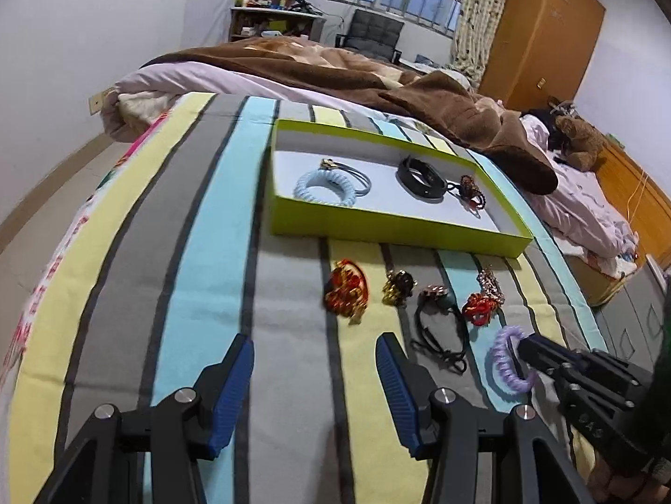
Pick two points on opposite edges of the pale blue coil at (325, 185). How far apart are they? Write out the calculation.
Real size ≈ 5.3 cm
Edges: (297, 183), (355, 189)
Size in the image = √((355 - 297)² + (189 - 183)²) = 58 px
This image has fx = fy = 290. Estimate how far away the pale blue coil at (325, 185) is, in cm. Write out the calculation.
Distance = focal length × real size / size in the image = 290 × 5.3 / 58 = 26.5 cm
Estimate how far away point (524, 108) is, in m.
1.425
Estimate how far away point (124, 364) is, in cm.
12.5
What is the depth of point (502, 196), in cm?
29.7
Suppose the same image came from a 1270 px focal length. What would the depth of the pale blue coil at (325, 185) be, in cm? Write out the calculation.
Distance = focal length × real size / size in the image = 1270 × 5.3 / 58 = 116.1 cm
